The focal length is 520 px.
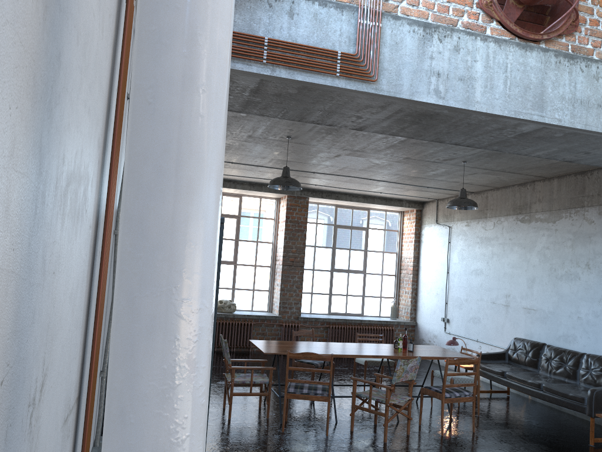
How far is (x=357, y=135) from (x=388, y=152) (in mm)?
1110

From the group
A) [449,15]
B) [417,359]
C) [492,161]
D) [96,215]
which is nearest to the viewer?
[96,215]

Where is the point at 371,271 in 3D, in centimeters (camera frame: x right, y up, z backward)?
(188, -121, -1387)

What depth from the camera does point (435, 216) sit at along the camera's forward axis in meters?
12.7

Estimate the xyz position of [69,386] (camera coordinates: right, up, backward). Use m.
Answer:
(-0.65, -0.45, -1.46)

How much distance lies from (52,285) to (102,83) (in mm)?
765

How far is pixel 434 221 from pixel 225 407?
7530 mm

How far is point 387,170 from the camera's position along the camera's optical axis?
9.65 m

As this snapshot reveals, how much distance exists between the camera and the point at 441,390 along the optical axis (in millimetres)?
6909

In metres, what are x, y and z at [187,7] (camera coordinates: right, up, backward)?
(-0.16, 0.31, -0.75)

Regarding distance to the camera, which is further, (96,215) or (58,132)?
(96,215)

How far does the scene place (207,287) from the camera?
0.77 m

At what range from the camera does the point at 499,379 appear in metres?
8.51

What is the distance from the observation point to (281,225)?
41.9 feet

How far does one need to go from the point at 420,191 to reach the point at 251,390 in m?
6.64

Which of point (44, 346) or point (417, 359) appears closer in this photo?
point (44, 346)

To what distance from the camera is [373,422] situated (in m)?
7.06

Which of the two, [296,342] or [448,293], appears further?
[448,293]

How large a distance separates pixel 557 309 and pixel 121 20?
28.5ft

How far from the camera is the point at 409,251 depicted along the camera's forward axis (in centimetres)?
1361

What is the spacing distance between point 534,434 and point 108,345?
6.46 metres

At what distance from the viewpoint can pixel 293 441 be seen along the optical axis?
6054mm

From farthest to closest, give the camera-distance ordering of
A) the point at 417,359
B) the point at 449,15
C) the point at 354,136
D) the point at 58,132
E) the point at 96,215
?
1. the point at 354,136
2. the point at 417,359
3. the point at 449,15
4. the point at 96,215
5. the point at 58,132
